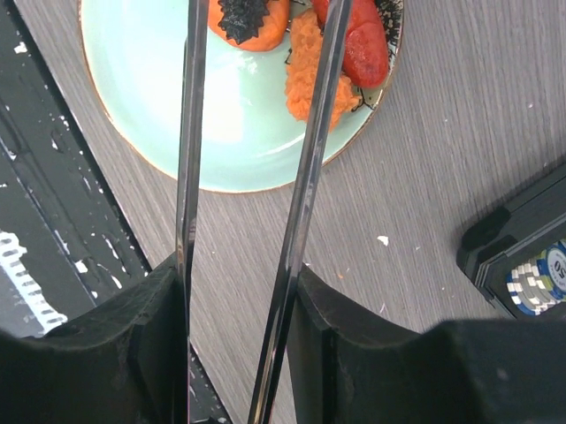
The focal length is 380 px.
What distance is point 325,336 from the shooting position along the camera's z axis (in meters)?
0.07

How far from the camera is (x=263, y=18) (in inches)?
8.37

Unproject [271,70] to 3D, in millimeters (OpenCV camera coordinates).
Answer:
(-8, -94, 255)

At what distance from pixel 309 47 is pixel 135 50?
0.12 meters

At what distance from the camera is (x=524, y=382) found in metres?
0.03

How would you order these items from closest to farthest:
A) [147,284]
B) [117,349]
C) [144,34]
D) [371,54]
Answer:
1. [117,349]
2. [147,284]
3. [371,54]
4. [144,34]

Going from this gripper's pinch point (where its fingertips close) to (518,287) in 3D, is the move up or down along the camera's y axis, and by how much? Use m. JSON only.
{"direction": "down", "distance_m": 0.029}

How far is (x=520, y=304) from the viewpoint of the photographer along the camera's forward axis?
26.2 centimetres

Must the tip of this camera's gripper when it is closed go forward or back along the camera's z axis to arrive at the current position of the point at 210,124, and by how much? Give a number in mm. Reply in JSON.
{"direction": "forward", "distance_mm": 119}

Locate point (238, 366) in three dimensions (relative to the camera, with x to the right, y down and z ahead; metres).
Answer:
(-0.043, 0.148, 0.362)

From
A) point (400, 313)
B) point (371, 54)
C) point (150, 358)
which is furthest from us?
point (400, 313)

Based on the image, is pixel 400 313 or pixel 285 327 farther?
pixel 400 313

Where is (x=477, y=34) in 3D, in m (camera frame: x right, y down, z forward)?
(0.121, -0.112, 0.254)

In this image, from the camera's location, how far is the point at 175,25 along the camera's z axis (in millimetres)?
242

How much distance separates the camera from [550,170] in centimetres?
28.8

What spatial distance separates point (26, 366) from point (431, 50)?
0.28 m

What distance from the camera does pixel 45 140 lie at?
27.7 centimetres

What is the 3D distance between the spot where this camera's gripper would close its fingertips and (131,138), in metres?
0.15

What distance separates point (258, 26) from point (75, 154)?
172 millimetres

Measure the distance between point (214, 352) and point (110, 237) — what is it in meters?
0.14

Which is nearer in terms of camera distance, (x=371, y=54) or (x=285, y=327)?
(x=285, y=327)

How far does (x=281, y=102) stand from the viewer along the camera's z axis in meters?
0.26

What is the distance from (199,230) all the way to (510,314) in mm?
229

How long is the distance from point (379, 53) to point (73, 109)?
215 millimetres

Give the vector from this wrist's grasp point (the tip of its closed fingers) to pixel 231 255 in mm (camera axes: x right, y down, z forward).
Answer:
(-24, 17, 168)

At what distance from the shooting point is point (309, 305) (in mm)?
93

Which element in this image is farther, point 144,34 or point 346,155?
point 346,155
